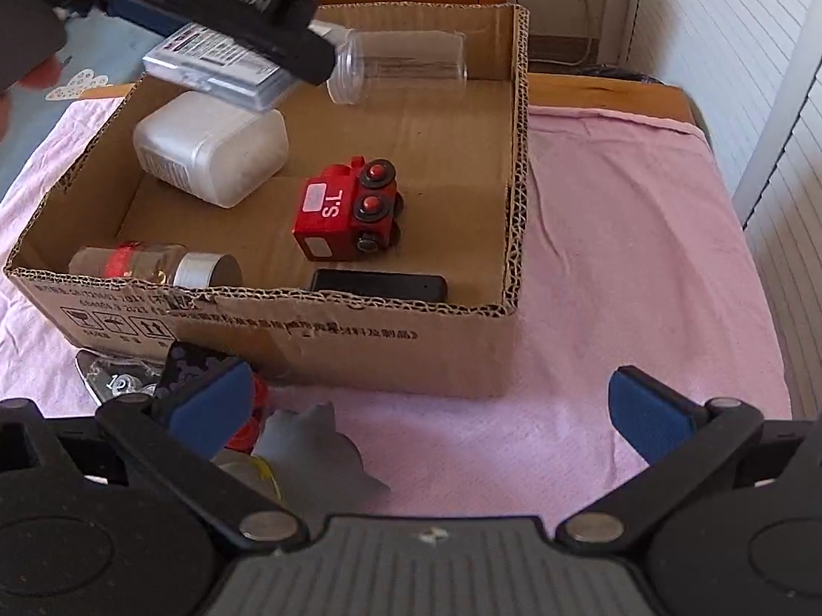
In camera terms, the target is the cardboard box at pixel (334, 324): what left/right, up/down and forward/back move should the spice jar at pixel (156, 266) make to get there?
(A) 9cm to the left / 2cm down / 3cm back
(B) 9cm to the right / 2cm down / 3cm back

(B) 9cm to the right / 2cm down / 3cm back

If the camera stays put, does the plastic tub at pixel (212, 150) need to go right or left to end up horizontally centred?
(A) right
(B) left

(A) right

To put the spice jar where the toy train is, should it go right or left in the photo?
(A) left
(B) right

(B) right

Looking at the picture, is the cardboard box at pixel (334, 324) down or up from the plastic tub at pixel (212, 150)? Just say which.
(A) down
(B) up

(A) down

Does the toy train stay within the width that fits between gripper fingers opened to 11cm?
(A) No
(B) Yes

(B) Yes

